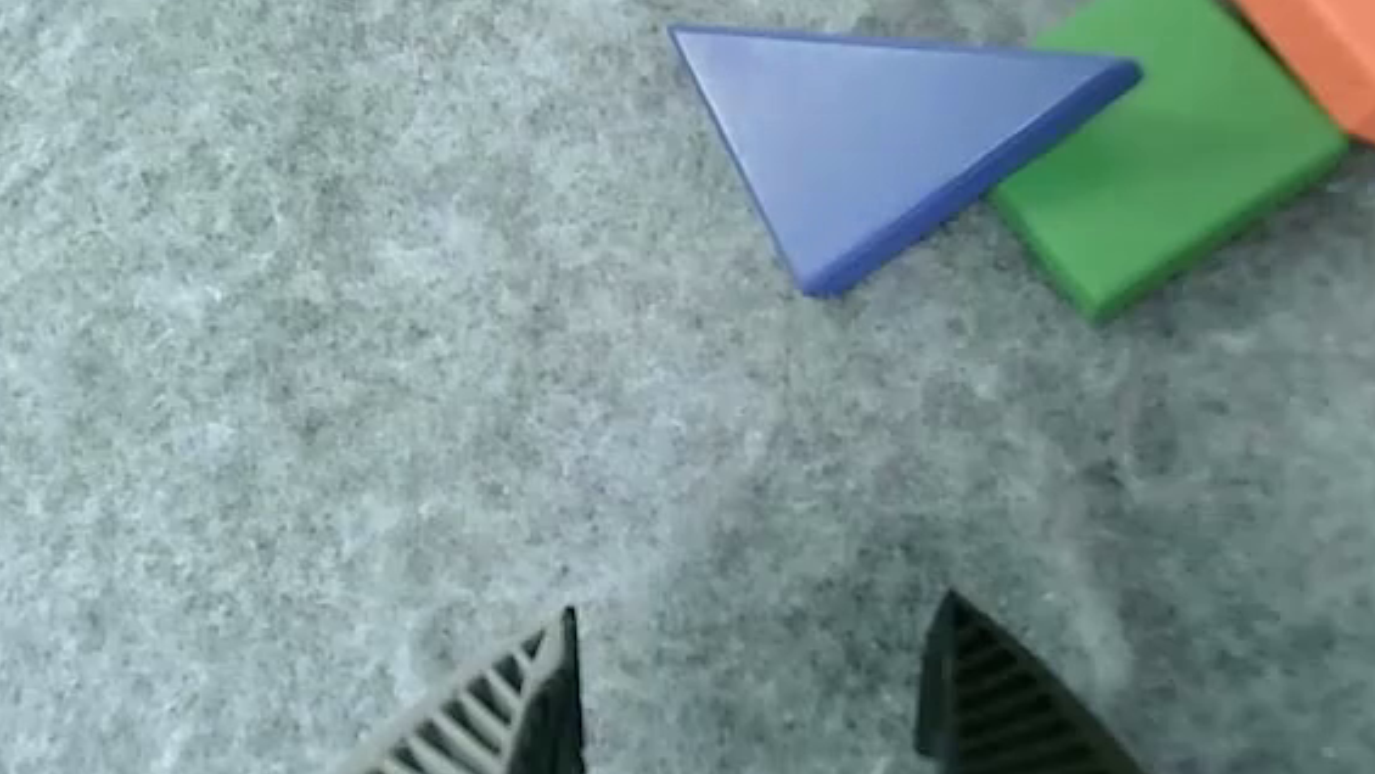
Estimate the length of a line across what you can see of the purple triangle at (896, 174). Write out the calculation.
True span ≈ 2.8 cm
Edge pixels: (891, 259), (905, 43)
Span in the image = √((905 - 891)² + (259 - 43)²) = 216 px
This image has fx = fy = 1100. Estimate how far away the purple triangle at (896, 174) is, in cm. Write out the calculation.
Depth = focal length × true span / span in the image = 1100 × 2.8 / 216 = 14.3 cm
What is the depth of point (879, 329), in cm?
15.4
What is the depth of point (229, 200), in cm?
18.8
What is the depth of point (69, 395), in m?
0.189
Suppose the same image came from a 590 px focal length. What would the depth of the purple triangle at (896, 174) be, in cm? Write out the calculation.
Depth = focal length × true span / span in the image = 590 × 2.8 / 216 = 7.6 cm
